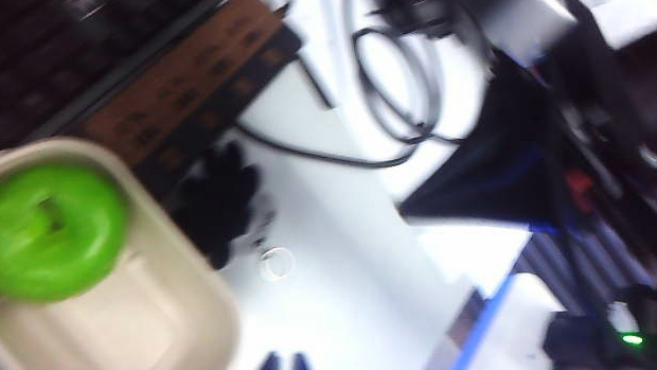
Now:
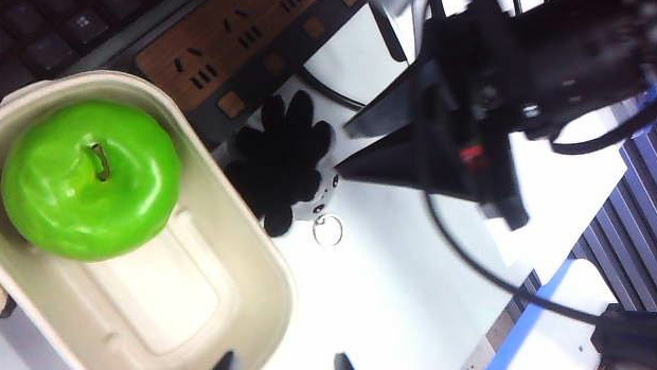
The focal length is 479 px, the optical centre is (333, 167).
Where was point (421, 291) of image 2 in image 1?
[370, 310]
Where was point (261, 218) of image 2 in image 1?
[207, 255]
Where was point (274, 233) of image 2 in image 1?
[219, 267]
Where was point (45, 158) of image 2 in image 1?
[2, 215]
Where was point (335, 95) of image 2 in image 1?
[272, 141]
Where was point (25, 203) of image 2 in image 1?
out of view
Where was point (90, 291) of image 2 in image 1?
[54, 335]
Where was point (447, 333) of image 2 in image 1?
[400, 348]
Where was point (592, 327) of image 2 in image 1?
[544, 335]
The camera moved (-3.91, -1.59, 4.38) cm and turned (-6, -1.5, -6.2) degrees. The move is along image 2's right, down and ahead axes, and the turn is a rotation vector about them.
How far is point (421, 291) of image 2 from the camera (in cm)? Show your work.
Same point in image 1: (370, 310)
Lens distortion: small
Corrected for the turn = (370, 310) rotated by (6, 1.5, 6.2) degrees = (369, 261)
Disparity in x = 369 - 421 = -52 px
Pixels from centre = 369 - 333 = 36 px
Depth = (focal length · move right - pixels from centre · move ahead) / disparity = (479 · (-3.91) - 36 · 4.38) / (-52) = (-1872.89 - 157.68) / (-52) = -2030.57 / (-52) = 39.0 cm
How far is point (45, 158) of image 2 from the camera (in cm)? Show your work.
Same point in image 1: (2, 215)
Lens distortion: small
Corrected for the turn = (2, 215) rotated by (6, 1.5, 6.2) degrees = (20, 130)
Disparity in y = 130 - 158 = -28 px
Pixels from centre = 130 - 167 = -37 px
Depth = (focal length · move down - pixels from centre · move ahead) / disparity = (479 · (-1.59) - (-37) · 4.38) / (-28) = (-761.61 - (-162.06)) / (-28) = -599.55 / (-28) = 21.4 cm
